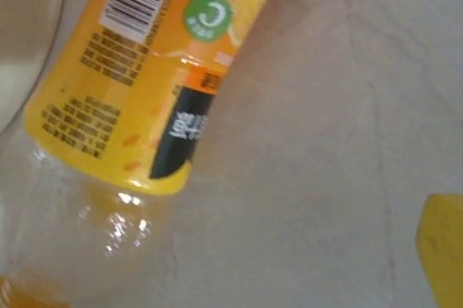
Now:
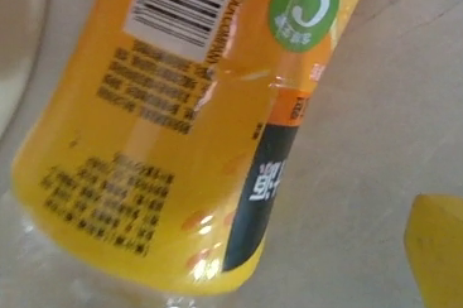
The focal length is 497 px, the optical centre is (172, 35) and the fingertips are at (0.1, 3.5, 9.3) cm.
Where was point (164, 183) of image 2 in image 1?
[114, 116]
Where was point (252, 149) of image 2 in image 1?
[172, 101]
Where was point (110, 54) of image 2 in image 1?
[89, 37]
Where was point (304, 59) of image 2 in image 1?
[209, 48]
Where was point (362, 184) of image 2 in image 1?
[267, 149]
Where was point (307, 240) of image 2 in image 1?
[228, 187]
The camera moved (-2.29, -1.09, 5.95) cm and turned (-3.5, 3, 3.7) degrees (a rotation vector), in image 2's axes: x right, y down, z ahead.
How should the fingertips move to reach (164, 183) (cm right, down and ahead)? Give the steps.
In image 1: (114, 116)
Lens distortion: small
With the camera's turn undone = (114, 116) rotated by (3.5, -3, -3.7) degrees = (92, 90)
Shift in y = 90 − 183 = -93 px
Pixels from centre = 90 − 35 = 55 px
Depth = (focal length × move down − pixels from centre × move ahead) ÷ shift = (497 × (-1.09) − 55 × 5.95) ÷ (-93) = (-541.73 − 327.25) ÷ (-93) = -868.98 ÷ (-93) = 9.3 cm
Right of the camera = (x − centre x) × depth ÷ focal length = (164 − 172) × 9.3 ÷ 497 = -0.1 cm
Down from the camera = (y − centre y) × depth ÷ focal length = (183 − 35) × 9.3 ÷ 497 = 2.8 cm
Offset = (right, down, depth) − fingertips = (-0.1, 2.8, 9.3) − (0.1, 3.5, 9.3) = (-0.2, -0.7, 0.0) cm
Would closing now pinch that exact spot? yes
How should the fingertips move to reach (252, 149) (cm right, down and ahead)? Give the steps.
In image 1: (172, 101)
Lens distortion: small
With the camera's turn undone = (172, 101) rotated by (3.5, -3, -3.7) degrees = (149, 71)
Shift in x = 149 − 252 = -103 px
Pixels from centre = 149 − 172 = -23 px
Depth = (focal length × move right − pixels from centre × move ahead) ÷ shift = (497 × (-2.29) − (-23) × 5.95) ÷ (-103) = (-1138.13 − (-136.85)) ÷ (-103) = -1001.28 ÷ (-103) = 9.7 cm
Right of the camera = (x − centre x) × depth ÷ focal length = (252 − 172) × 9.7 ÷ 497 = 1.6 cm
Down from the camera = (y − centre y) × depth ÷ focal length = (149 − 35) × 9.7 ÷ 497 = 2.2 cm
Offset = (right, down, depth) − fingertips = (1.6, 2.2, 9.7) − (0.1, 3.5, 9.3) = (1.5, -1.3, 0.4) cm
Would closing now pinch that exact spot? maybe
